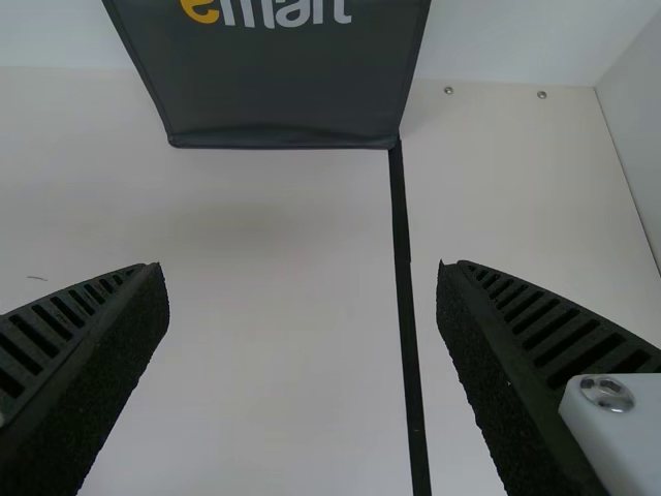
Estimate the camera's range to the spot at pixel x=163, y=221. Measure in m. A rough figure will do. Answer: 0.48
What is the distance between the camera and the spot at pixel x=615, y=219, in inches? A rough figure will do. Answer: 20
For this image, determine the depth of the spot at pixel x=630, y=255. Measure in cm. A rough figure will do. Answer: 49
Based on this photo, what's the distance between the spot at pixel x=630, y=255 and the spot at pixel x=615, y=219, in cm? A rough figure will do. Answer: 5
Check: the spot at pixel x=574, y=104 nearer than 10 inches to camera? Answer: No.
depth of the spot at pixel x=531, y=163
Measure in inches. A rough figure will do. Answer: 21
